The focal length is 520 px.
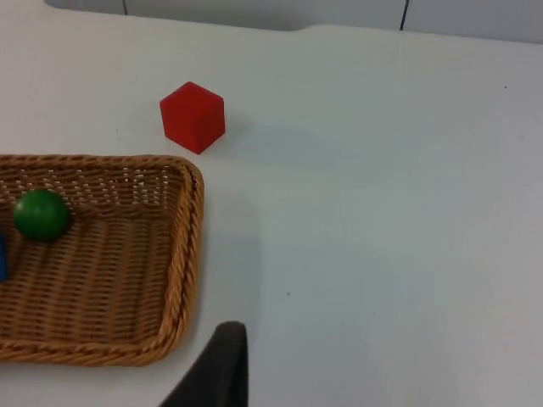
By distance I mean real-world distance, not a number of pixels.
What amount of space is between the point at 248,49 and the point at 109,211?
1.064 feet

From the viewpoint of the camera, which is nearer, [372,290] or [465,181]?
[372,290]

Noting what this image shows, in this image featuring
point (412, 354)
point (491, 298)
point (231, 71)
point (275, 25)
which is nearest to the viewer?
point (412, 354)

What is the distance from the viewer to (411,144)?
1.866 ft

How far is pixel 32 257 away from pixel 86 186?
76 millimetres

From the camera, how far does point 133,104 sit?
1.982 feet

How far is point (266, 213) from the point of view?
0.500 metres

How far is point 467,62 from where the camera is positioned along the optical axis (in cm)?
67.6

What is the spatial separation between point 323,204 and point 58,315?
0.257 m

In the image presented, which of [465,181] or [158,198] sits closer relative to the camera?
[158,198]

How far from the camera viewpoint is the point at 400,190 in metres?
0.523

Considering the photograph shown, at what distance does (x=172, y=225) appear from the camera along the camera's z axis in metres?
0.470

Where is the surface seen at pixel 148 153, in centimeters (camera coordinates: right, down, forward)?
(-13.0, -7.0, 55.2)

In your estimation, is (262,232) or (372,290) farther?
(262,232)

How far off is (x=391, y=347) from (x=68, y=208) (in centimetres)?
30.6

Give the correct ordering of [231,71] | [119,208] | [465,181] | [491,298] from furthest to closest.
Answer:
[231,71] → [465,181] → [119,208] → [491,298]

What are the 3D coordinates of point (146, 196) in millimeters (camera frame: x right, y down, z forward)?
(-112, -20, 468)

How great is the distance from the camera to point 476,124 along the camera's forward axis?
594mm

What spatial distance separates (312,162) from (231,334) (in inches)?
17.83

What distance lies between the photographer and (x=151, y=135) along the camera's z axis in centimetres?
57.1

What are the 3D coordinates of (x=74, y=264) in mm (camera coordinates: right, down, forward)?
(-168, 40, 446)

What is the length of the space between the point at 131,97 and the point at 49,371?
13.33 inches

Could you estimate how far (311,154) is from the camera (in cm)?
55.6
